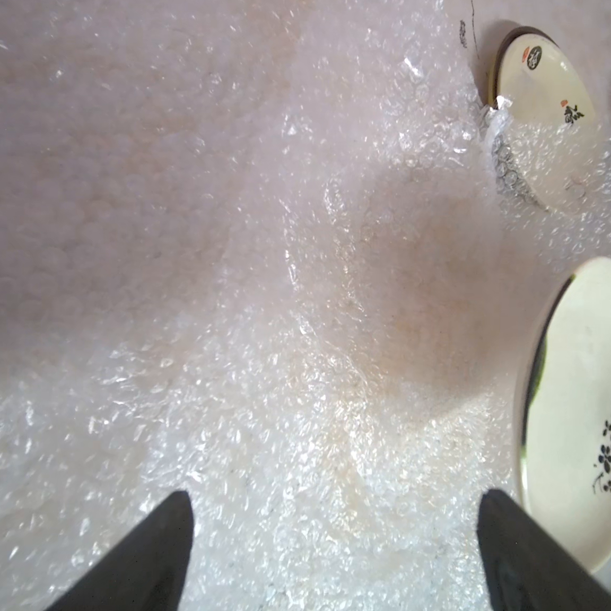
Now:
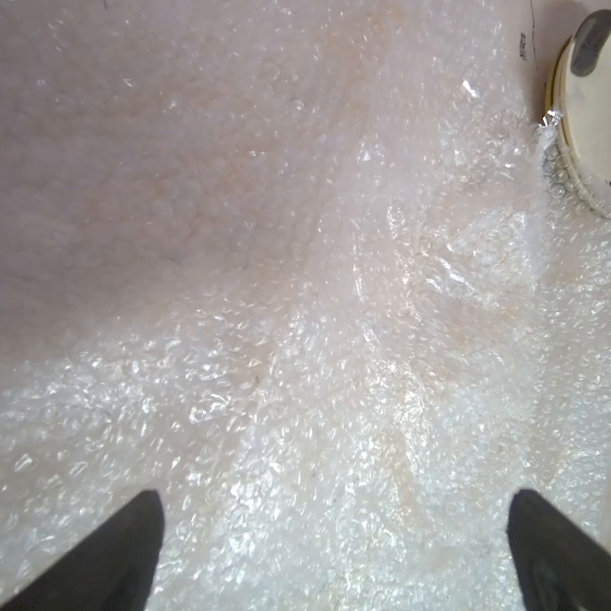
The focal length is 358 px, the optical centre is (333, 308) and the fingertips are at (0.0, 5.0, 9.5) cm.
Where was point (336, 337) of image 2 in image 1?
[265, 329]
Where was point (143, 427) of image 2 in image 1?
[29, 443]
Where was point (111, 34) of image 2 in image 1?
out of view
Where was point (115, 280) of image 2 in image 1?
out of view
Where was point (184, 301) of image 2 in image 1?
[77, 295]
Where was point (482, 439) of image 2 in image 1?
[435, 435]
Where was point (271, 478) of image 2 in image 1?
[189, 489]
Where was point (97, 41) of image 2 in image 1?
out of view
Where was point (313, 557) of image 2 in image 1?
[246, 573]
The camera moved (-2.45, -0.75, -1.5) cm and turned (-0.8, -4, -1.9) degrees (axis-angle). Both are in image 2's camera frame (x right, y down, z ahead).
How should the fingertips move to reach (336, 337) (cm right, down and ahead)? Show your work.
In image 1: (265, 329)
Lens distortion: small
Corrected for the turn = (265, 329) rotated by (0.8, 4, 1.9) degrees = (290, 322)
Shift in x = 290 − 336 = -46 px
Pixels from centre = 290 − 333 = -43 px
Depth = (focal length × move right − pixels from centre × move ahead) / shift = (358 × (-2.45) − (-43) × (-1.5)) / (-46) = (-877.1 − 64.5) / (-46) = -941.6 / (-46) = 20.5 cm
Right of the camera = (x − centre x) × depth / focal length = (336 − 333) × 20.5 / 358 = 0.2 cm
Down from the camera = (y − centre y) × depth / focal length = (337 − 308) × 20.5 / 358 = 1.7 cm
Offset = (right, down, depth) − fingertips = (0.2, 1.7, 20.5) − (0.0, 5.0, 9.5) = (0.2, -3.3, 11.0) cm
Between the fingers? no
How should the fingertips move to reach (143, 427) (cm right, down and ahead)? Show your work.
In image 1: (29, 443)
Lens distortion: small
Corrected for the turn = (29, 443) rotated by (0.8, 4, 1.9) degrees = (67, 421)
Shift in x = 67 − 143 = -76 px
Pixels from centre = 67 − 333 = -266 px
Depth = (focal length × move right − pixels from centre × move ahead) / shift = (358 × (-2.45) − (-266) × (-1.5)) / (-76) = (-877.1 − 399) / (-76) = -1276.1 / (-76) = 16.8 cm
Right of the camera ≈ -8.9 cm
Down from the camera ≈ 5.3 cm
Offset = (right, down, depth) − fingertips = (-8.9, 5.3, 16.8) − (0.0, 5.0, 9.5) = (-8.9, 0.3, 7.3) cm
Between the fingers? no
